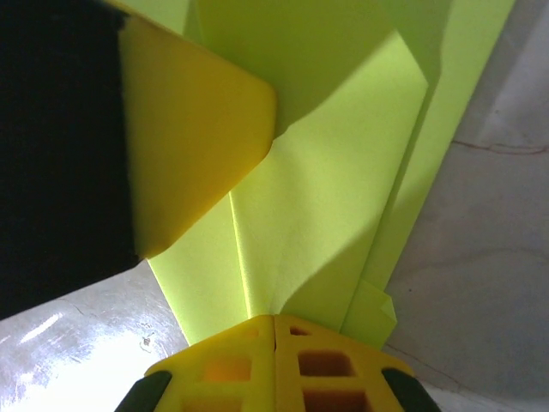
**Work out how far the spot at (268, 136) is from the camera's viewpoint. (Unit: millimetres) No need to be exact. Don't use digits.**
seventy-two millimetres

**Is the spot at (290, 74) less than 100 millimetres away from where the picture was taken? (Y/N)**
Y

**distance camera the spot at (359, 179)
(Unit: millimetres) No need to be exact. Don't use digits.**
sixty-seven millimetres

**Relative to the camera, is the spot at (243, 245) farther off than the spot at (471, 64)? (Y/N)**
Y

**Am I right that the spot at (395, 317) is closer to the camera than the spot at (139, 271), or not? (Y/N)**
Y

